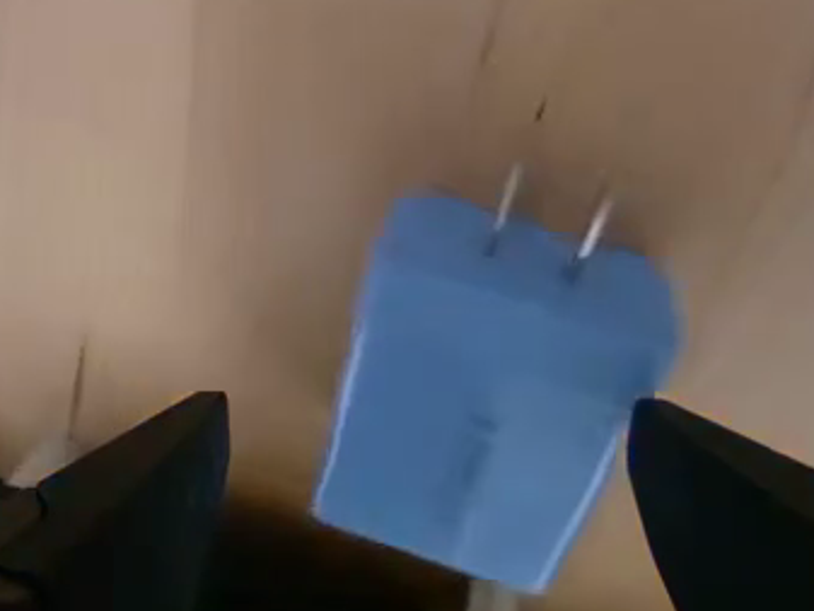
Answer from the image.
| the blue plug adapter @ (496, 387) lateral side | Right. |
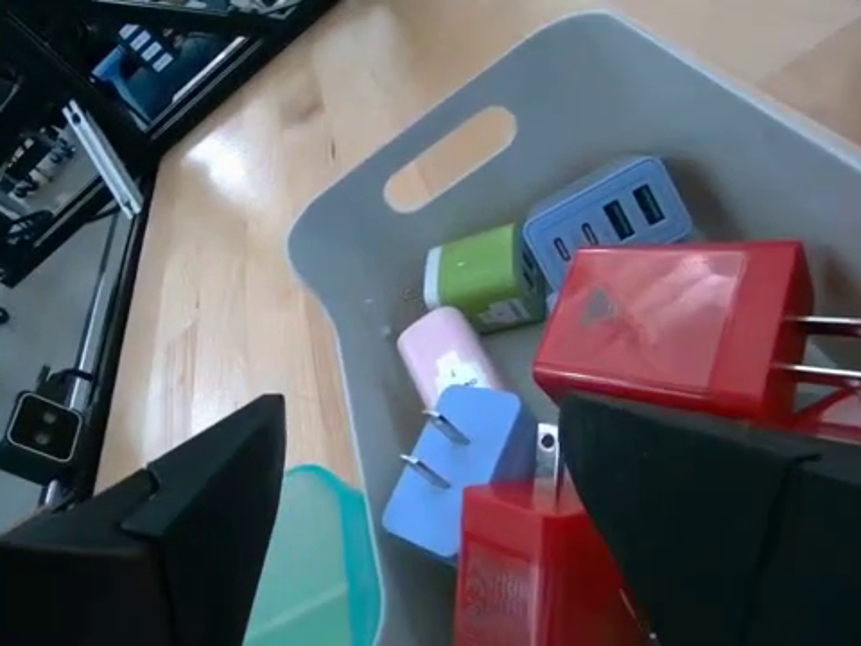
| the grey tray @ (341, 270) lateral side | Left. |
